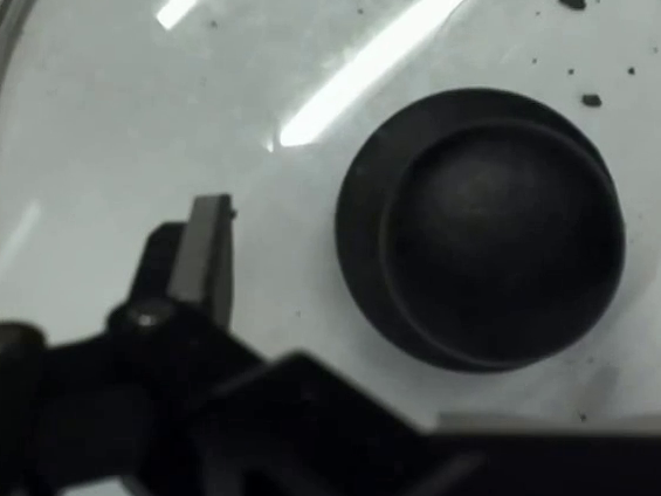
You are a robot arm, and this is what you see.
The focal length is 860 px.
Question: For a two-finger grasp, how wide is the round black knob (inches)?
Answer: approximately 2.2 inches

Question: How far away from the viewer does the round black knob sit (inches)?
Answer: approximately 6.4 inches

